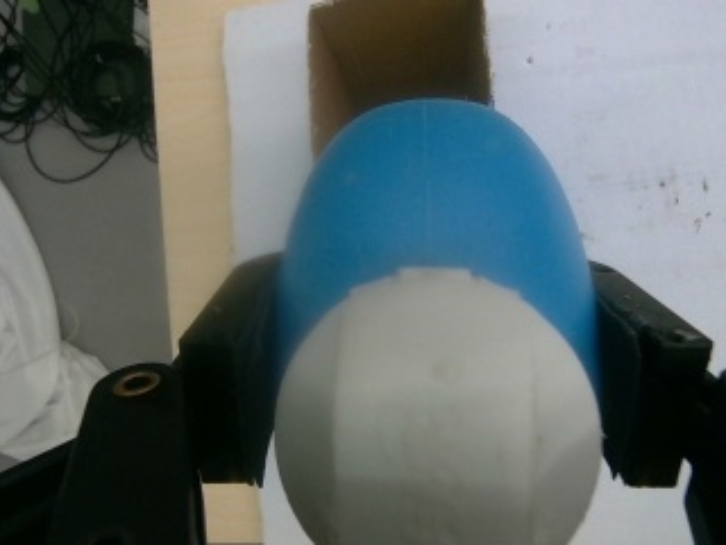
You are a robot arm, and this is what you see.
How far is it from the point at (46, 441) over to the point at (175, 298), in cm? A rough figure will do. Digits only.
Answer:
99
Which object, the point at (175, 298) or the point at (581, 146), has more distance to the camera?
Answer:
point at (175, 298)
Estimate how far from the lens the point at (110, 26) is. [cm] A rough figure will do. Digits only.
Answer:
120
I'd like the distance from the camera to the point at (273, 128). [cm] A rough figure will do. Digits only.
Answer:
46
